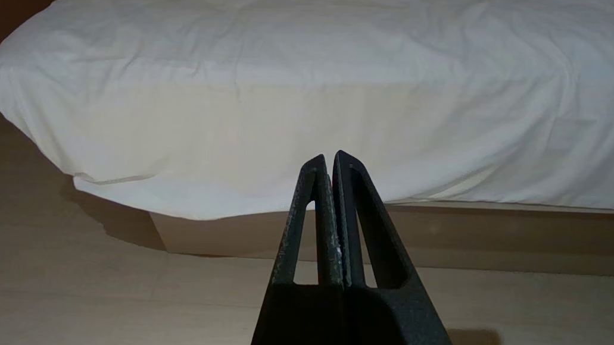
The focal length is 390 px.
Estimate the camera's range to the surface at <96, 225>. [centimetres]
~103.2 centimetres

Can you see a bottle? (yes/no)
no

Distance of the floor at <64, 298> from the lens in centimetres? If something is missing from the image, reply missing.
~88.6 centimetres

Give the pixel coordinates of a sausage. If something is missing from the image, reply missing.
missing

